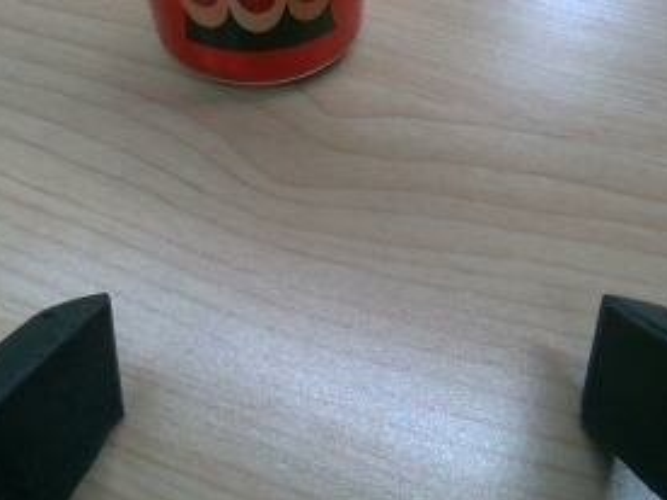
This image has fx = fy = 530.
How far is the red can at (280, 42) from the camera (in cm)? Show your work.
Actual size: about 4.8 cm
Edges: (163, 42), (351, 42)
Apparent size = 351 - 163 = 188 px
Depth = focal length * actual size / apparent size = 530 * 4.8 / 188 = 13.5 cm
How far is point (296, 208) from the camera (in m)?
0.122
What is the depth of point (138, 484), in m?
0.094
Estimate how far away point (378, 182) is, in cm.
12.5
